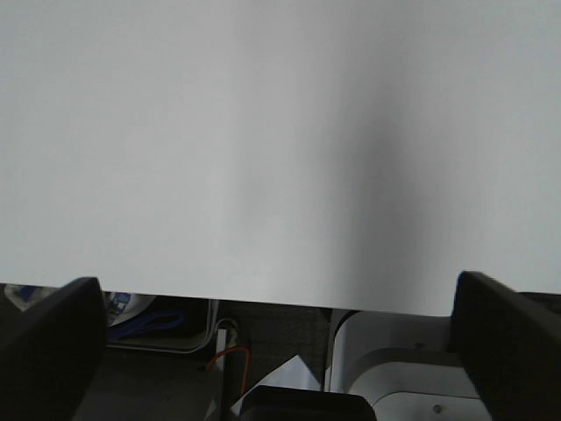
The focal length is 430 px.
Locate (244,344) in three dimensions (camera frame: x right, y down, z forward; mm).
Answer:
(-99, 443, 1260)

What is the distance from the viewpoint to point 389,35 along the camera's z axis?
313mm

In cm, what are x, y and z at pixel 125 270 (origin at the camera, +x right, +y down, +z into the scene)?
(-11.8, 6.1, 33.6)

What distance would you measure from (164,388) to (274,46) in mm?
920

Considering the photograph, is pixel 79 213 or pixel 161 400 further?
pixel 161 400

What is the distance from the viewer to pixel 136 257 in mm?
335

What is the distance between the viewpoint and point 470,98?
0.313 m

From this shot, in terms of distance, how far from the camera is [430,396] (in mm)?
542

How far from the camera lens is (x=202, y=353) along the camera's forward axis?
1123 millimetres

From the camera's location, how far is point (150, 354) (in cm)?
107.7

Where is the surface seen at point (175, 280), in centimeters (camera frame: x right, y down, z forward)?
(-7.9, 6.9, 33.5)

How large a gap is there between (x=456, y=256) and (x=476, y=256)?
1.4 cm

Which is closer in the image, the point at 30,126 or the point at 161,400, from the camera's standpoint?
the point at 30,126

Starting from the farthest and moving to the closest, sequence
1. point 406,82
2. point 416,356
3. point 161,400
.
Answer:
point 161,400 → point 416,356 → point 406,82

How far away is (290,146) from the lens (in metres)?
0.322

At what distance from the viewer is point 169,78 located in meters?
0.325

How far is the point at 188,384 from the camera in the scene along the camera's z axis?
1032 millimetres

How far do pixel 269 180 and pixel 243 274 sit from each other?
0.075 metres

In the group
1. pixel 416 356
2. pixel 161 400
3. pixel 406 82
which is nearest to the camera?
pixel 406 82

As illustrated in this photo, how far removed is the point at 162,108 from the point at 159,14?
6.8 centimetres

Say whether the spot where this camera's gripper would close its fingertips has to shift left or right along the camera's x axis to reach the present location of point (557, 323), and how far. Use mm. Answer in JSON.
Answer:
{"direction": "right", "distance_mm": 58}

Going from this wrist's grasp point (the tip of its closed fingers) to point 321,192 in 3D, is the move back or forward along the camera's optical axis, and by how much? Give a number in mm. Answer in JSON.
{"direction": "forward", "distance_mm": 202}

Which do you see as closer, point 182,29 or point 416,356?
point 182,29

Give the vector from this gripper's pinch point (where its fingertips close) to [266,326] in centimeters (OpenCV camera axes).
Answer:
(-3.3, 35.9, 113.0)

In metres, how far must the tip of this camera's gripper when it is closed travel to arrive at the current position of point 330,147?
0.213

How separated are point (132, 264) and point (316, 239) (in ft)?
0.468

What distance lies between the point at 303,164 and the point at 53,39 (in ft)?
0.691
